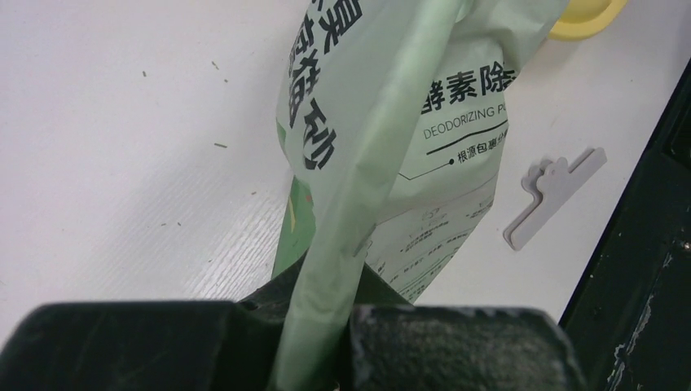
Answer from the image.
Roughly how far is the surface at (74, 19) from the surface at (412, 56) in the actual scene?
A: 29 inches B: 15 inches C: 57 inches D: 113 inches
B
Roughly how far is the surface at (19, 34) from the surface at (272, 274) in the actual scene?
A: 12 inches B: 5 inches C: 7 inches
A
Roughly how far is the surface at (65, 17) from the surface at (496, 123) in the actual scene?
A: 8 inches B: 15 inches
B
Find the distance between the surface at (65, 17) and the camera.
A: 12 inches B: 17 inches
A
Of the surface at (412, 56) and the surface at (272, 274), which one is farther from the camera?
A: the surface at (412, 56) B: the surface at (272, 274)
B
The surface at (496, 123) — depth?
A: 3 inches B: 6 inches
B
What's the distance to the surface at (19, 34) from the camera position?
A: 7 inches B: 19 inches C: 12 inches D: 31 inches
C
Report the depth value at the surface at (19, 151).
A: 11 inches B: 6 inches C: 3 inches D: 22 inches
A
